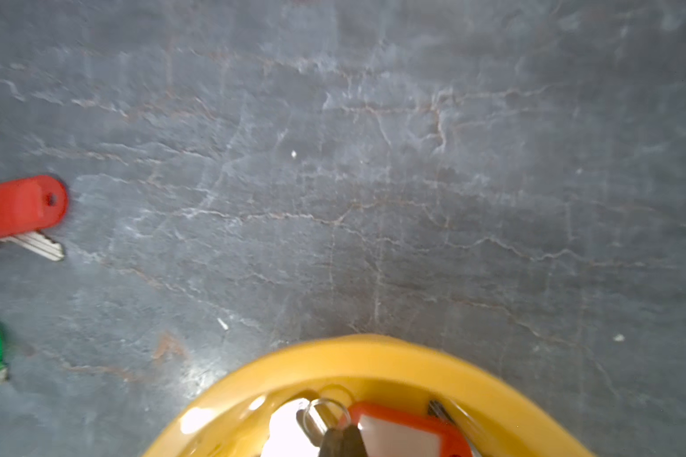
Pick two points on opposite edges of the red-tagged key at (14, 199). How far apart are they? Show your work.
Real size ≈ 2.2 cm
Edge pixels: (11, 181), (22, 233)
Size in pixels = √((22 − 11)² + (233 − 181)²) = 53 px
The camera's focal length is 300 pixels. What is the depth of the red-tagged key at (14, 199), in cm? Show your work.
Depth = focal length × real size / size in pixels = 300 × 2.2 / 53 = 12.5 cm
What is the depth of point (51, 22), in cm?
13.6
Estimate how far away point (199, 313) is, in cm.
12.6
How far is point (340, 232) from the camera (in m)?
0.120
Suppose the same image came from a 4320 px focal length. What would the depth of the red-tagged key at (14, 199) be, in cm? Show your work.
Depth = focal length × real size / size in pixels = 4320 × 2.2 / 53 = 179.3 cm
